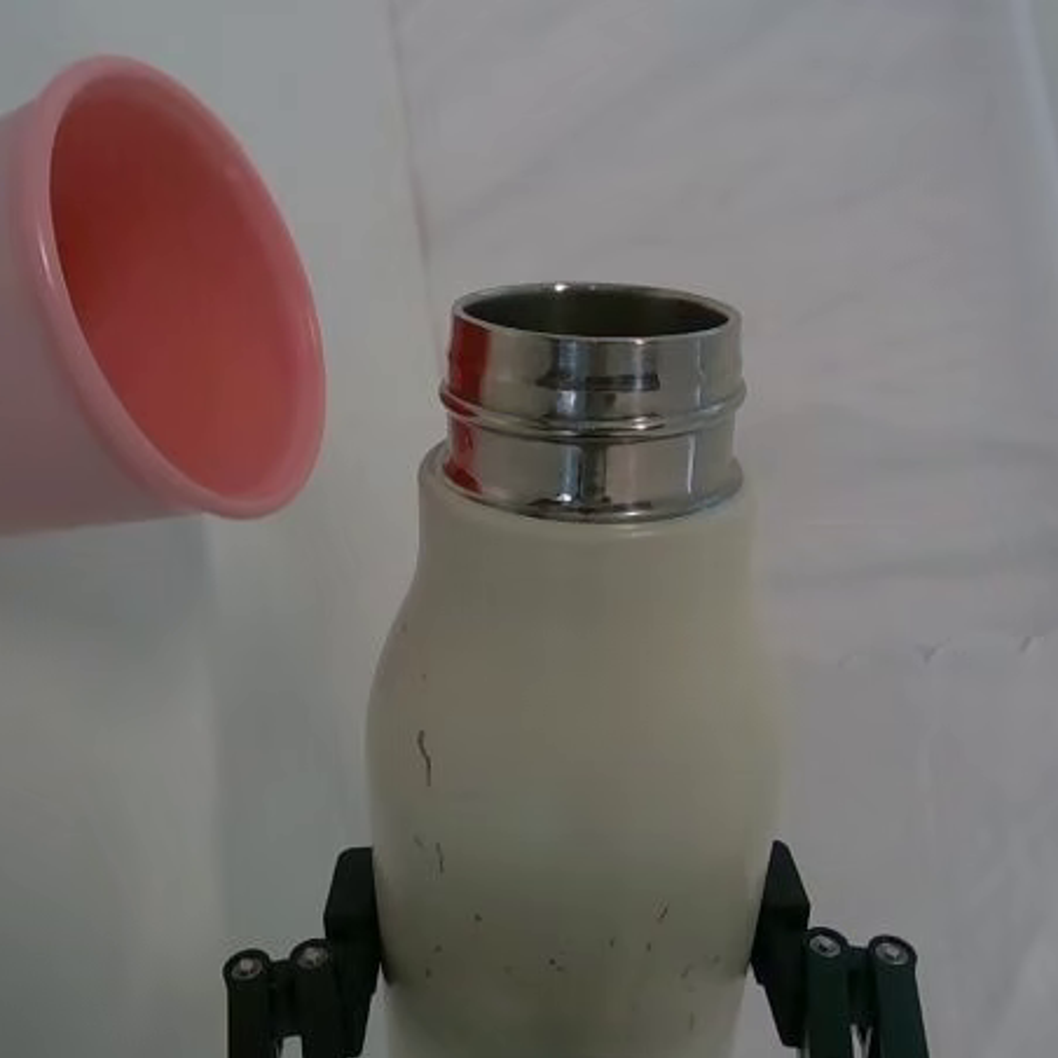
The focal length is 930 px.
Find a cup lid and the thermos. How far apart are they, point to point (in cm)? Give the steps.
Cup lid: pixel (55, 307), depth ≈ 11.0 cm
Thermos: pixel (579, 729), depth ≈ 12.1 cm
Difference in the image plane ≈ 8.2 cm
Depth difference = 12.1 − 11.0 = 1.1 cm
Distance = √(difference in the image plane² + depth difference²) = √(8.2² + 1.1²) = 8.3 cm
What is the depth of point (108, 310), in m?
0.17
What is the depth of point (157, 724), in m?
0.23
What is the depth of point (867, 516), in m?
0.41
